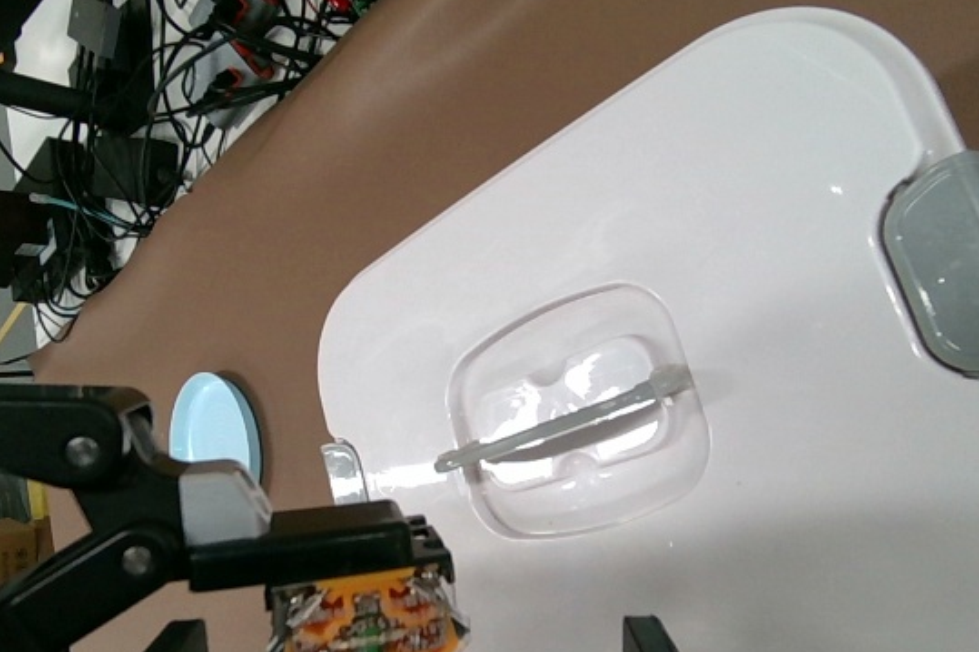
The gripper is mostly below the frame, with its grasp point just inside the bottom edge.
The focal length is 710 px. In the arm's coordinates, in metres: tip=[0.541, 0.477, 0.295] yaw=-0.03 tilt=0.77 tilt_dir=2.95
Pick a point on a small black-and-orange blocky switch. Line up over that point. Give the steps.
Small black-and-orange blocky switch: pixel (369, 634)
Where the gripper would land: (691, 526)
Offset right in the image ≈ 0.024 m, after correcting for the viewing angle (in raw pixels, the point is left of the landing spot)
Offset up in the image ≈ 0.014 m, after correcting for the viewing angle (in raw pixels, the point is below the landing spot)
Image right, in the arm's axes = (cos(yaw), sin(yaw)) = (cos(-0.03), sin(-0.03)) = (1.000, -0.030)
Image up, in the arm's axes = (-sin(yaw), cos(yaw)) = (0.030, 1.000)
Move = offset right × image right + offset up × image up = 0.024 × (1.000, -0.030) + 0.014 × (0.030, 1.000) = (0.024, 0.013) m
Target = tip + move = (0.541, 0.477) + (0.024, 0.013) = (0.565, 0.490) m
Distance to move = √(0.024² + 0.013²) = 0.027 m
Lined up to begin with (within 0.02 m)? 0.027 ≥ 0.02, so no
